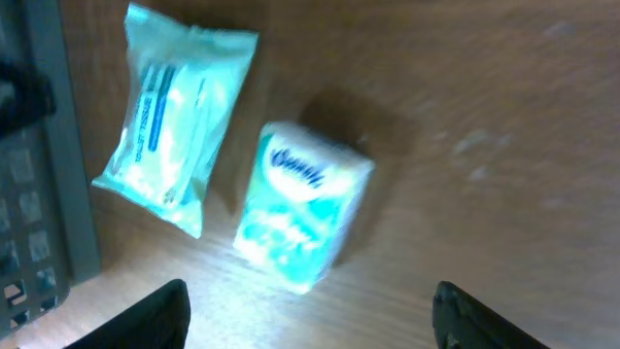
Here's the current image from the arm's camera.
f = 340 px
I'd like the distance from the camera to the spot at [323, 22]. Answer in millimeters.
163 millimeters.
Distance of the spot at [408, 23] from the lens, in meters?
0.143 meters.
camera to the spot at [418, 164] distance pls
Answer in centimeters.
15.2 centimeters.
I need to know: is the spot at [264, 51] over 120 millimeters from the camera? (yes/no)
Yes.
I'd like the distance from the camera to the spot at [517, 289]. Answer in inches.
5.5 inches.
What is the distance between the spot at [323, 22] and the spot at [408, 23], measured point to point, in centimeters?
4.2 centimeters.
